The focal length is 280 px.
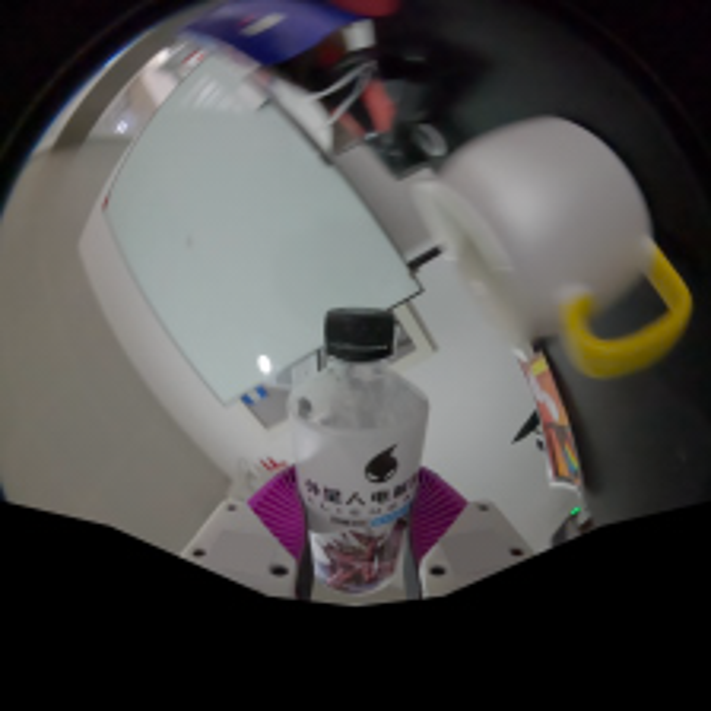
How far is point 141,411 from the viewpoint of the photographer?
139.7 centimetres

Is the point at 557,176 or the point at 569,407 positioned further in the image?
the point at 569,407

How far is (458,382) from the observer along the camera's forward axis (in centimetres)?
128.2

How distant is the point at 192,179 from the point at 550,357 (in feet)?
3.37

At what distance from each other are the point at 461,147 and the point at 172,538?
207.1 centimetres

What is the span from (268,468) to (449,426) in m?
1.18

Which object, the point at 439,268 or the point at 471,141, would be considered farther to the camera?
the point at 439,268

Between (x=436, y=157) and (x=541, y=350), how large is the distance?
10.90 inches

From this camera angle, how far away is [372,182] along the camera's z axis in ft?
3.10

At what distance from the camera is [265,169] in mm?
607

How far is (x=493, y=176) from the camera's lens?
0.07 m

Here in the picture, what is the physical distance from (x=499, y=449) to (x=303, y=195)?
1604mm

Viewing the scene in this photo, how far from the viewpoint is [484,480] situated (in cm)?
153.8

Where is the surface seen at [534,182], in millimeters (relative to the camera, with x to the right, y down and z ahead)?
(62, -59, 66)

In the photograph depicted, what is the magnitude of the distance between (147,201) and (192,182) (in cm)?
27.7

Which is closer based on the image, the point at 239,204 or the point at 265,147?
the point at 265,147

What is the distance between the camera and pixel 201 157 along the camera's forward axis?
0.60 m

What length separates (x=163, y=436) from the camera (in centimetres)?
148.0

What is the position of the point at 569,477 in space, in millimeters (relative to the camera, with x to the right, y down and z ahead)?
(370, 213, 330)

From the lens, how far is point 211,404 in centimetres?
151.8

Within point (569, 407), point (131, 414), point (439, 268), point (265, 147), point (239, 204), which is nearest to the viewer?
point (569, 407)

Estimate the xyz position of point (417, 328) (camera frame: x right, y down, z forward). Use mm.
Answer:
(265, -113, 1178)

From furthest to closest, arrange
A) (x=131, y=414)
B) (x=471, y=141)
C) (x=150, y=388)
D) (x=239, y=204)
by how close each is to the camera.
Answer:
(x=150, y=388)
(x=131, y=414)
(x=239, y=204)
(x=471, y=141)
